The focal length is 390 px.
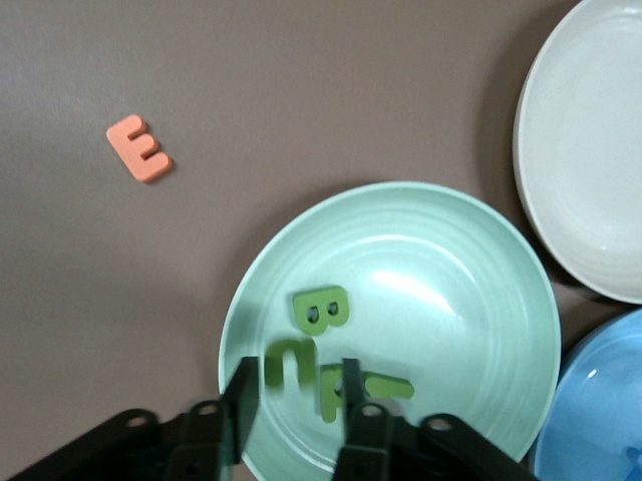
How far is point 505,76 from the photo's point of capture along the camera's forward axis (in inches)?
9.65

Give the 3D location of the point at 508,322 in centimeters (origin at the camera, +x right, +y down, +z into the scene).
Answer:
(11.4, 4.8, 24.0)

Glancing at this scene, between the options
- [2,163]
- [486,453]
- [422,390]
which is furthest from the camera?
[422,390]

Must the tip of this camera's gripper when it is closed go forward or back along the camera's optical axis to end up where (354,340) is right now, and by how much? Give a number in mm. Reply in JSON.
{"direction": "forward", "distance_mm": 69}

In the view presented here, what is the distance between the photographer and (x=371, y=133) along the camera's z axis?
9.15 inches

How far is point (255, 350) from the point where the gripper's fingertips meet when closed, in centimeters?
5.9

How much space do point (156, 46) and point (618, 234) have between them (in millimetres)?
311

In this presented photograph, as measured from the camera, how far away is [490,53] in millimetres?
242

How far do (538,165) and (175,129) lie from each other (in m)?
0.218

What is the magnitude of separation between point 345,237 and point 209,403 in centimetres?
12.5

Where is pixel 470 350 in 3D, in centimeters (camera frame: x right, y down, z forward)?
(9.3, 6.7, 24.5)

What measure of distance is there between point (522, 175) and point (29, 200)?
274mm

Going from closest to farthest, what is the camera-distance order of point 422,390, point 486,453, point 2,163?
point 486,453, point 2,163, point 422,390

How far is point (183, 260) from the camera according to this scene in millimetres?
218

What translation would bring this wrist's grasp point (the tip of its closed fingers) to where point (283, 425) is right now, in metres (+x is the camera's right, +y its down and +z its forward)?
(-0.013, 0.042, 0.059)

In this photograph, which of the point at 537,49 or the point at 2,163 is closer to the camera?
the point at 2,163

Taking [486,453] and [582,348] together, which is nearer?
[486,453]

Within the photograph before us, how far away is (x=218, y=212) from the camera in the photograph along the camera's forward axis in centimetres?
22.0

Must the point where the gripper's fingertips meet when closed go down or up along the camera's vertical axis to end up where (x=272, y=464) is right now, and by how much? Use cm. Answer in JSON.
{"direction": "down", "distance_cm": 5.9}

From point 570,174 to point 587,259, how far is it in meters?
0.056

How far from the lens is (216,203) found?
219mm

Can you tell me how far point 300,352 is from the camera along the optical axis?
225 millimetres

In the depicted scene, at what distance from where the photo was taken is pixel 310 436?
0.229m

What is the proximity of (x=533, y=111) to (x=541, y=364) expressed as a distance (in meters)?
0.154

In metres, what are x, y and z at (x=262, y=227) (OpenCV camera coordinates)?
(-0.036, -0.010, 0.225)

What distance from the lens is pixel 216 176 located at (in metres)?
0.218

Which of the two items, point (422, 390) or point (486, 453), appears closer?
point (486, 453)
